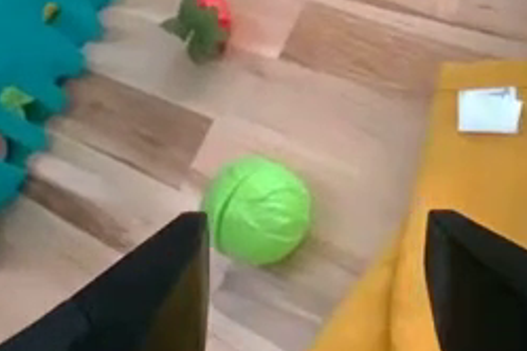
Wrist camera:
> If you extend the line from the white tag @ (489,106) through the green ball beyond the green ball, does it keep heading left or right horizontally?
Left
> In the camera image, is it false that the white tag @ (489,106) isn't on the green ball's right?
Yes
